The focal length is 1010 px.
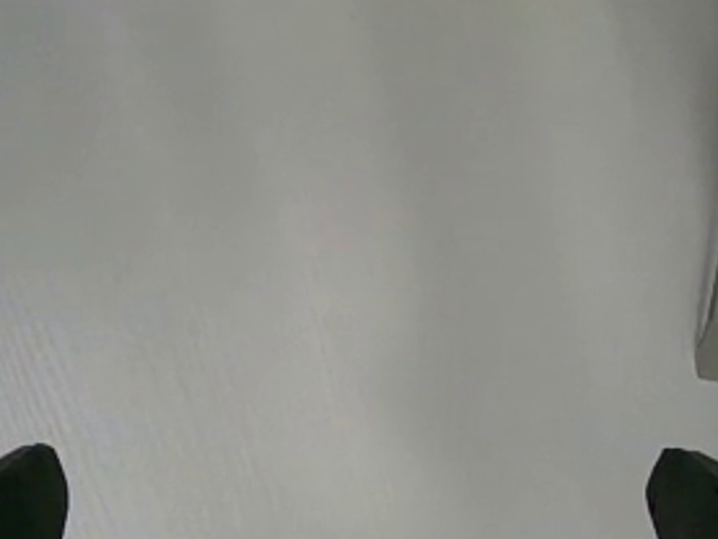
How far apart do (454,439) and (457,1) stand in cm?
19.0

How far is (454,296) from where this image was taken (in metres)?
0.44

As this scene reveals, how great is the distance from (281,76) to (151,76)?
5.3 centimetres

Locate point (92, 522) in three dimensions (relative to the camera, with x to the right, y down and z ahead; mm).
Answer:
(-93, 88, 349)

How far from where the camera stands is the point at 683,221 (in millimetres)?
521

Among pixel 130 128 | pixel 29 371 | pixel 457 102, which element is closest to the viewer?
pixel 29 371

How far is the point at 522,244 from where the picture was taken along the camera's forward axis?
46.2 cm

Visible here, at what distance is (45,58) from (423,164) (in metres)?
0.16

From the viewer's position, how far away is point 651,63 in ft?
1.68

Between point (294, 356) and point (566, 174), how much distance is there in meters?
0.17

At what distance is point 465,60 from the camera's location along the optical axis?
446 mm

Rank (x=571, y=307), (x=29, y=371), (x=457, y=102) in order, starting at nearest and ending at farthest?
(x=29, y=371), (x=457, y=102), (x=571, y=307)

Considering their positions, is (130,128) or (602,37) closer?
(130,128)

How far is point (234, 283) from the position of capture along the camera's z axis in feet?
1.25

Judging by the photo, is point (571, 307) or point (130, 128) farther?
point (571, 307)

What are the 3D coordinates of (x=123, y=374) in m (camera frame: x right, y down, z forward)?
(-0.083, 0.037, 0.358)

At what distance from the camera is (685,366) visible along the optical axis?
1.707ft

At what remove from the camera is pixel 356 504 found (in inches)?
16.10

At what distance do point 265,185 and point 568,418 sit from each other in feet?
0.62

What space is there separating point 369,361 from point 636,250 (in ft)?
0.55

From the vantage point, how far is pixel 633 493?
49.7 cm

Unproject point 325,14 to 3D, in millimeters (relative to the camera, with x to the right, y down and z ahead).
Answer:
(-13, -100, 408)

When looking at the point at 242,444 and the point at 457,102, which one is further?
the point at 457,102
